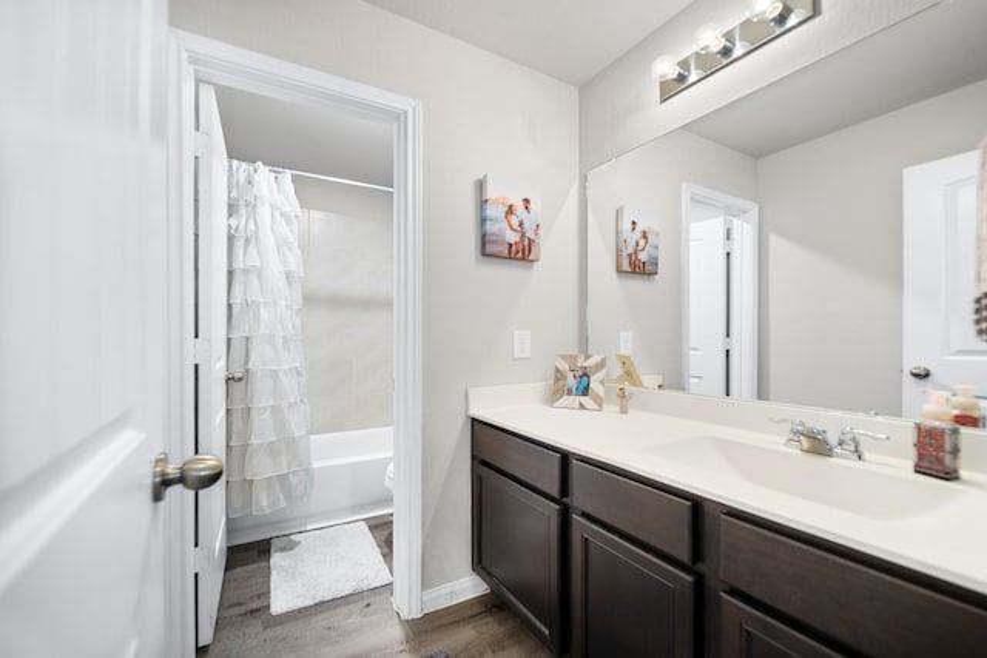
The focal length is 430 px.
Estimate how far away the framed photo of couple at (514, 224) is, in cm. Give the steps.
Endpoints: (509, 181), (509, 259)
Real size ≈ 35.1 cm
Apparent size = 259 - 181 = 78 px
Distance = focal length × real size / apparent size = 430 × 35.1 / 78 = 193.5 cm
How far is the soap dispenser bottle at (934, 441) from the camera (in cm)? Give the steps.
Endpoints: (938, 390), (938, 479)
Real size ≈ 20.5 cm
Apparent size = 479 - 390 = 89 px
Distance = focal length × real size / apparent size = 430 × 20.5 / 89 = 99.0 cm
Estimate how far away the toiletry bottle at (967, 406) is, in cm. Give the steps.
Endpoints: (969, 386), (969, 427)
Real size ≈ 9.9 cm
Apparent size = 427 - 386 = 41 px
Distance = focal length × real size / apparent size = 430 × 9.9 / 41 = 103.8 cm
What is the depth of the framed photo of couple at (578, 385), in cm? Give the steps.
Endpoints: (578, 354), (578, 409)
Real size ≈ 24.9 cm
Apparent size = 409 - 354 = 55 px
Distance = focal length × real size / apparent size = 430 × 24.9 / 55 = 194.7 cm
